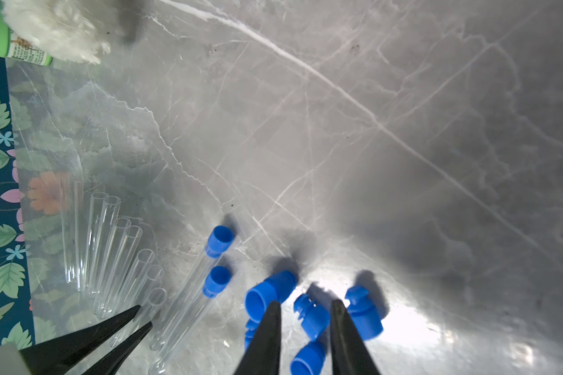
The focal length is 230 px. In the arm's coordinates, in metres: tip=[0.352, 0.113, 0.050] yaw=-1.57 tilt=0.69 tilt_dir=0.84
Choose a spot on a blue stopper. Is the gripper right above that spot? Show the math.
Blue stopper: at (307, 362)
Where the gripper would land: (337, 278)
Error right in the image ≈ -0.009 m
Error up in the image ≈ -0.039 m
Image right, in the arm's axes = (cos(yaw), sin(yaw)) = (cos(-1.57), sin(-1.57)) = (0.001, -1.000)
Image up, in the arm's axes = (-sin(yaw), cos(yaw)) = (1.000, 0.001)
Move = error right × image right + error up × image up = -0.009 × (0.001, -1.000) + (-0.039) × (1.000, 0.001) = (-0.039, 0.009) m
Goal = tip + move = (0.352, 0.113) + (-0.039, 0.009) = (0.313, 0.122) m
Distance to move = √((-0.039)² + 0.009²) = 0.040 m
Lined up (within 0.02 m)? 0.040 ≥ 0.02, so no
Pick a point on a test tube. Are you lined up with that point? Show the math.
Test tube: at (221, 237)
Where the gripper would land: (337, 278)
Error right in the image ≈ -0.082 m
Error up in the image ≈ 0.013 m
Image right, in the arm's axes = (cos(yaw), sin(yaw)) = (cos(-1.57), sin(-1.57)) = (0.001, -1.000)
Image up, in the arm's axes = (-sin(yaw), cos(yaw)) = (1.000, 0.001)
Move = error right × image right + error up × image up = -0.082 × (0.001, -1.000) + 0.013 × (1.000, 0.001) = (0.013, 0.082) m
Goal = tip + move = (0.352, 0.113) + (0.013, 0.082) = (0.365, 0.195) m
Distance to move = √(0.013² + 0.082²) = 0.083 m
Lined up (within 0.02 m)? 0.083 ≥ 0.02, so no
